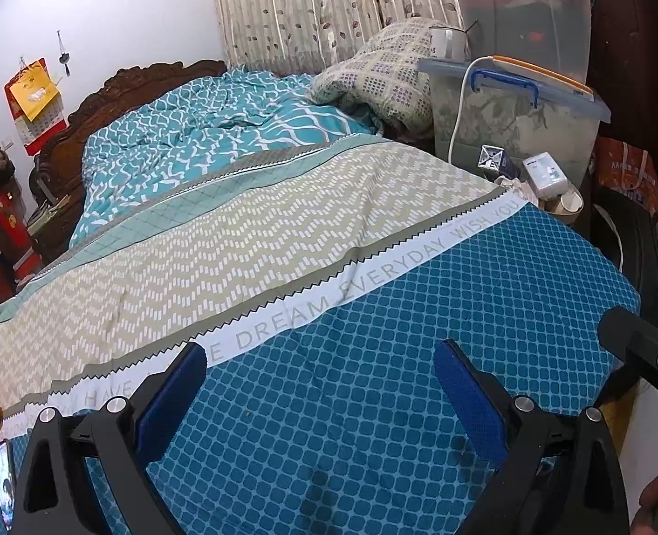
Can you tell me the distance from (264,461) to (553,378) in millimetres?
247

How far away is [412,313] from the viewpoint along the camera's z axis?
0.838 ft

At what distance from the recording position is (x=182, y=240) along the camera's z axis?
420mm

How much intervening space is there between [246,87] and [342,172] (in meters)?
1.635

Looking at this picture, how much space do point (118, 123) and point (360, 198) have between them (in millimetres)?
2012

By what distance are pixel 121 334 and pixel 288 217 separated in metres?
0.288

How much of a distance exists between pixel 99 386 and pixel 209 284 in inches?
7.46

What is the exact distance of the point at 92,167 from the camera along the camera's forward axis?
3.770 ft

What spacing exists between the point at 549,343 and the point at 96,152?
2.175 meters

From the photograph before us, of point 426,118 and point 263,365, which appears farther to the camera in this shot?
point 426,118

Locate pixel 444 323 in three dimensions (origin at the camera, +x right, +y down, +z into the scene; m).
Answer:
(0.106, 0.051, 0.242)

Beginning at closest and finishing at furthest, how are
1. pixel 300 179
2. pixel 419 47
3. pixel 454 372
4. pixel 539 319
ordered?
1. pixel 454 372
2. pixel 539 319
3. pixel 300 179
4. pixel 419 47

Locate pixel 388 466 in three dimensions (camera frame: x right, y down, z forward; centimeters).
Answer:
(4.2, 13.8, 16.1)

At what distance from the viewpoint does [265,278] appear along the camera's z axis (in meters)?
0.319

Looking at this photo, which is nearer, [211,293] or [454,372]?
[454,372]

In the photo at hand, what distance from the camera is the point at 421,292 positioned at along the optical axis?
27.3 cm

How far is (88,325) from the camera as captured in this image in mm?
293

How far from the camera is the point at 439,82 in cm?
54.4

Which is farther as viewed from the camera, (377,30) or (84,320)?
(377,30)

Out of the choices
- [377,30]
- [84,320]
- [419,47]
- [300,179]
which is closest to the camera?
[84,320]

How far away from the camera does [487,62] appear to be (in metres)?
0.407

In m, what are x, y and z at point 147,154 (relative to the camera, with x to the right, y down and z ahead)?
(-0.847, -0.533, 1.066)

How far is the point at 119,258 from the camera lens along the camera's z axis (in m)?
0.419
